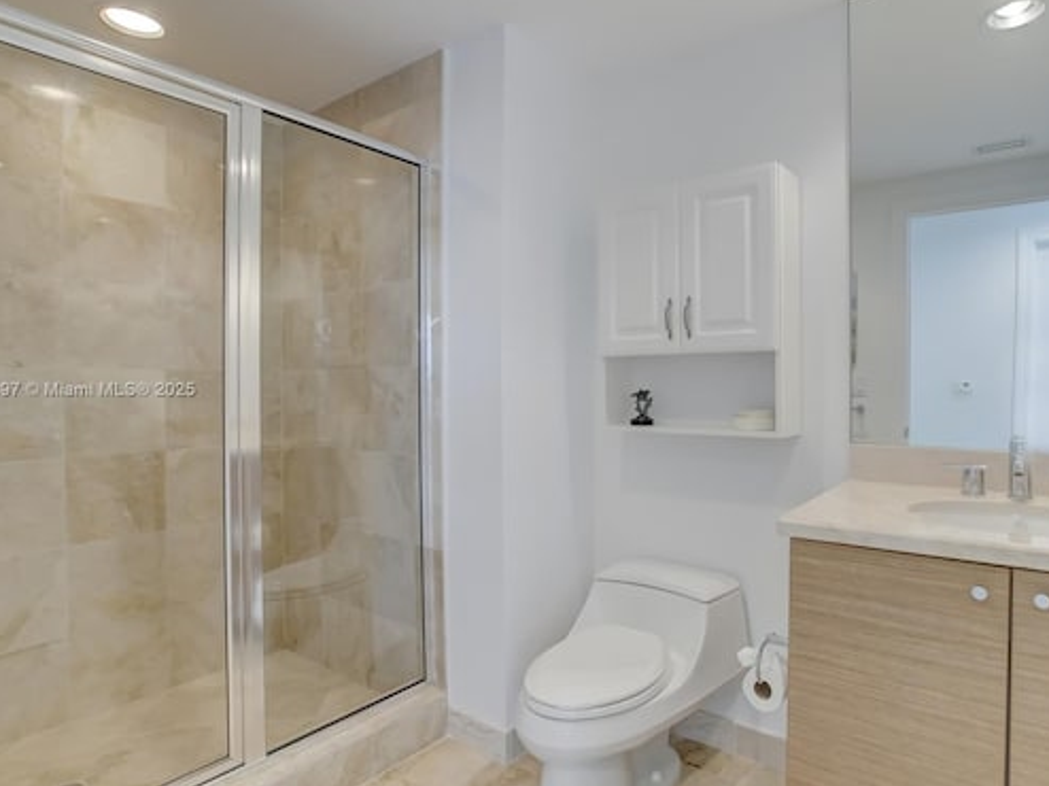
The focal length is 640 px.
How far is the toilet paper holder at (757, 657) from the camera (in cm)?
176.5
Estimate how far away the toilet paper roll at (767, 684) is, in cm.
175.3
